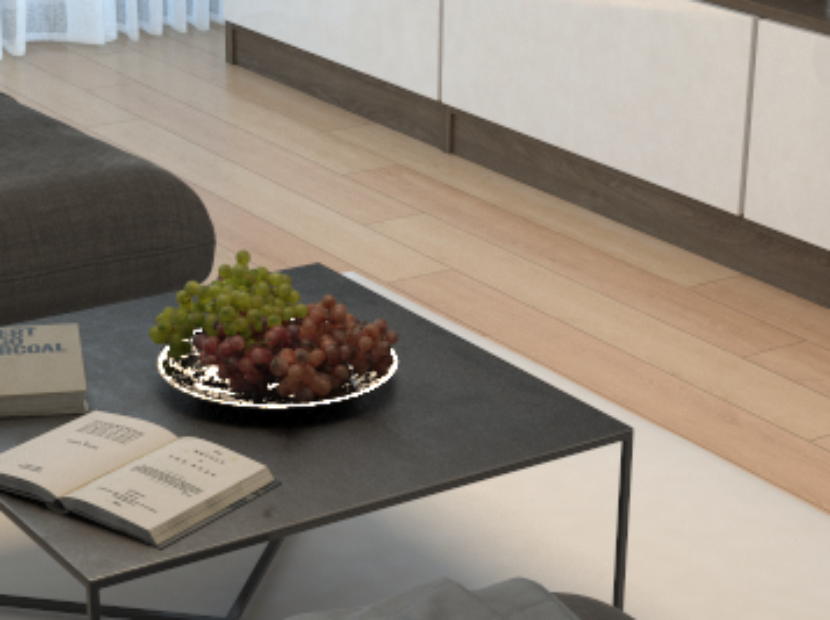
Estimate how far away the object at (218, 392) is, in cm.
252.8
